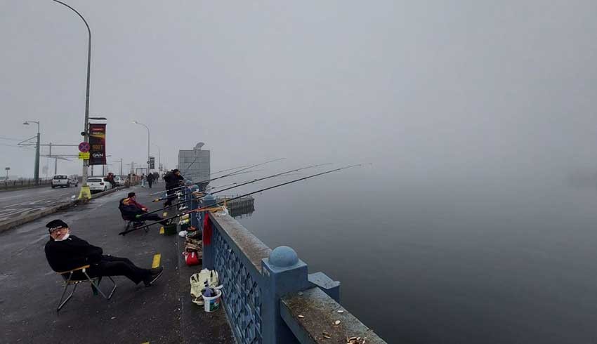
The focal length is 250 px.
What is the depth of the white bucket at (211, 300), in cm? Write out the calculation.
Edge pixels: (214, 289), (214, 311)
Actual span ≈ 29.9 cm
Apparent span = 311 − 289 = 22 px
Distance from the camera = focal length × actual span / apparent span = 250 × 29.9 / 22 = 339.8 cm
